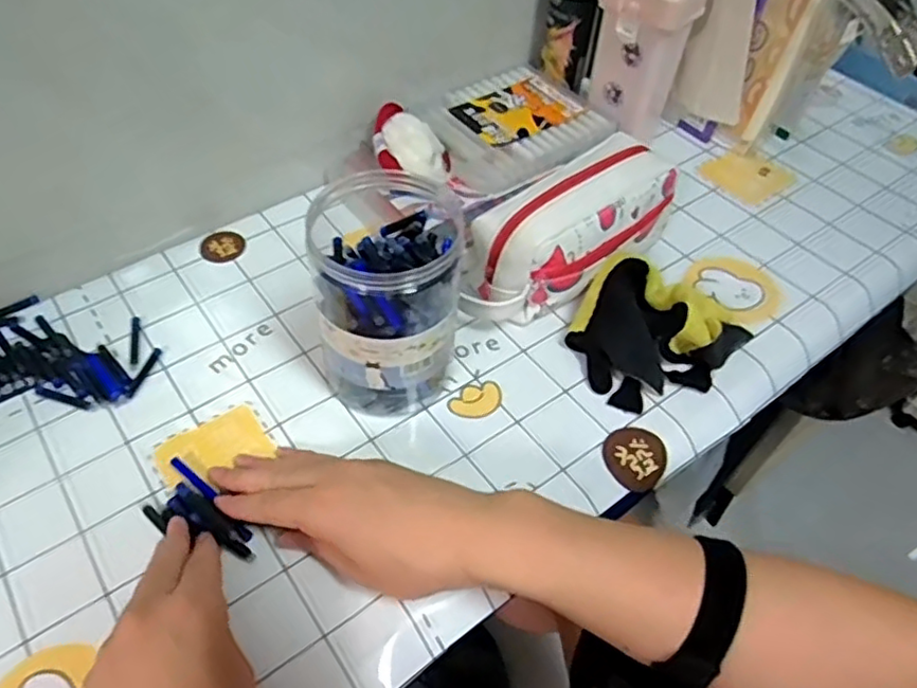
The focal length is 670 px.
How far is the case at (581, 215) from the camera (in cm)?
55.5
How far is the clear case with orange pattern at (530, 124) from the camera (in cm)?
66.3
